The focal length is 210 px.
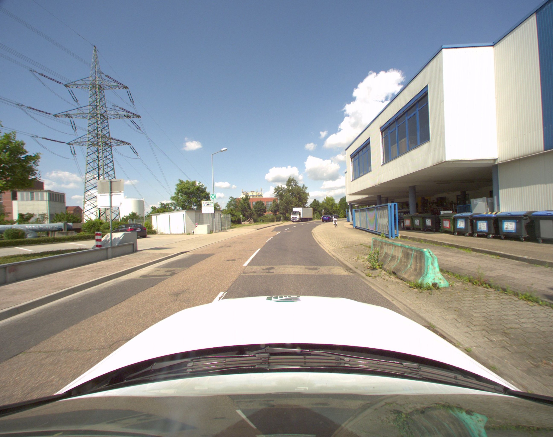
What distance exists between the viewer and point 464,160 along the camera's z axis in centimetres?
1163

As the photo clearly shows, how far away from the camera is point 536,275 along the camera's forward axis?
432 centimetres

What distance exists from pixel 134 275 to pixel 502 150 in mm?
17960

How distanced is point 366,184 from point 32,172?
23.6 meters

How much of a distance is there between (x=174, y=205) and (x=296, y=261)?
44782 mm

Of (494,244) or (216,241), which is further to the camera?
(216,241)

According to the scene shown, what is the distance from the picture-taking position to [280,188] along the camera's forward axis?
5542 cm

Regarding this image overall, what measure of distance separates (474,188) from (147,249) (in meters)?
37.2

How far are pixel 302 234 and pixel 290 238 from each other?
3561mm

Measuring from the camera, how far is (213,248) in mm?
11430

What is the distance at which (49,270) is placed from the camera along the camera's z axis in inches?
240

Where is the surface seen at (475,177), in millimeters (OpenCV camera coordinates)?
(17615, -3524, 18687)

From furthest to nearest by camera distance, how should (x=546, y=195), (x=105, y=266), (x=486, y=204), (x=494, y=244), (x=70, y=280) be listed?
(x=486, y=204) > (x=546, y=195) > (x=494, y=244) > (x=105, y=266) > (x=70, y=280)

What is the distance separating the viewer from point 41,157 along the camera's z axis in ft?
22.2

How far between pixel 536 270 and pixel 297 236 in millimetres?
12500

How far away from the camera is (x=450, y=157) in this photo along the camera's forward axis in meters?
11.5

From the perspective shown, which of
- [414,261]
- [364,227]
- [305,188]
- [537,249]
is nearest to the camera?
[414,261]

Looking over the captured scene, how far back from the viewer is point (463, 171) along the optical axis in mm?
15135

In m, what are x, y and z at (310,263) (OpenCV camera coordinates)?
(1.03, 1.53, 6.95)

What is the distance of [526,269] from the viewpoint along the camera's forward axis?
15.5 feet

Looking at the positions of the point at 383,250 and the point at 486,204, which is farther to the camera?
the point at 486,204

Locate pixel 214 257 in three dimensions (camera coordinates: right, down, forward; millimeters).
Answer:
(-2702, 1630, 8468)

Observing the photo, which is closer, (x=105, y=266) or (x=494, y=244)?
(x=105, y=266)
